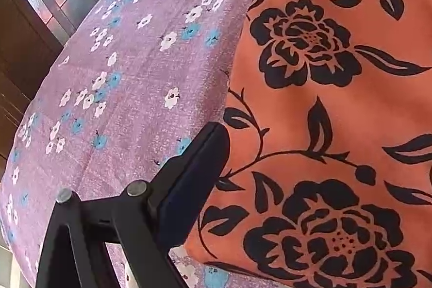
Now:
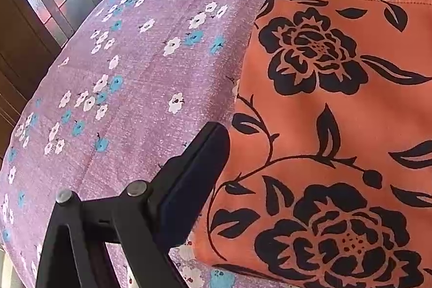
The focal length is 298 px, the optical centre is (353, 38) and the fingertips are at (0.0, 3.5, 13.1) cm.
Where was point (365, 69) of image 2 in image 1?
[359, 60]
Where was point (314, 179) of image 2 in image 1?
[304, 175]
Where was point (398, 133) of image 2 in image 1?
[392, 127]
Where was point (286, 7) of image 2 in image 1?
out of view
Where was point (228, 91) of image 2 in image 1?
[222, 84]
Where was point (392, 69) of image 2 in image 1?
[388, 59]
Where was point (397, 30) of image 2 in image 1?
[393, 18]
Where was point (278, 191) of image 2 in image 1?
[268, 188]
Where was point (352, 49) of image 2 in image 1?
[345, 39]
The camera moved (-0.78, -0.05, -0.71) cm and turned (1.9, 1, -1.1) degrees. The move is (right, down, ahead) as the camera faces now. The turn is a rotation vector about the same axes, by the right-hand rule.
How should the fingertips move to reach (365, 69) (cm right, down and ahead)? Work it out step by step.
In image 1: (359, 60)
Lens distortion: small
With the camera's turn undone = (359, 60) rotated by (-1.9, -1, 1.1) degrees = (353, 70)
Parallax in x = 353 - 365 = -12 px
Pixels from centre = 353 - 353 = 0 px
Depth = (focal length * move right - pixels from centre * move ahead) / parallax = (298 * (-0.78) - 0 * (-0.71)) / (-12) = (-232.44 - 0) / (-12) = -232.44 / (-12) = 19.4 cm
Right of the camera = (x - centre x) * depth / focal length = (365 - 353) * 19.4 / 298 = 0.8 cm
Down from the camera = (y - centre y) * depth / focal length = (69 - 38) * 19.4 / 298 = 2.0 cm
Offset = (right, down, depth) - fingertips = (0.8, 2.0, 19.4) - (0.0, 3.5, 13.1) = (0.8, -1.5, 6.3) cm
Between the fingers? no
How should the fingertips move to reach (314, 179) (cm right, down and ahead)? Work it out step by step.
In image 1: (304, 175)
Lens distortion: noticeable, but triangulation still works here
With the camera's turn undone = (304, 175) rotated by (-1.9, -1, 1.1) degrees = (295, 187)
Parallax in x = 295 - 314 = -19 px
Pixels from centre = 295 - 353 = -58 px
Depth = (focal length * move right - pixels from centre * move ahead) / parallax = (298 * (-0.78) - (-58) * (-0.71)) / (-19) = (-232.44 - 41.18) / (-19) = -273.62 / (-19) = 14.4 cm
Right of the camera ~ -2.0 cm
Down from the camera ~ 7.4 cm
Offset = (right, down, depth) - fingertips = (-2.0, 7.4, 14.4) - (0.0, 3.5, 13.1) = (-2.0, 3.9, 1.3) cm
Between the fingers? no
